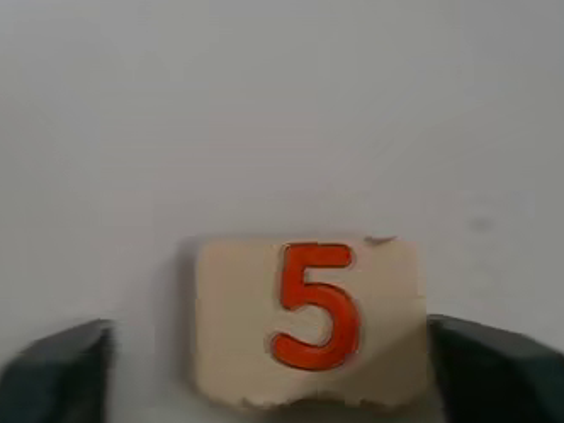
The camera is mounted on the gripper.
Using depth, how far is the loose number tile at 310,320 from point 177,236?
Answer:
1.0 in
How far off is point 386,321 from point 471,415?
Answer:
1.0 in
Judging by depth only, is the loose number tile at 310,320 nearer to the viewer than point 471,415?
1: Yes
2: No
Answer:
2: No
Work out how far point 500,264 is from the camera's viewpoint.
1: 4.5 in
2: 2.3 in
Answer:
1: 4.5 in
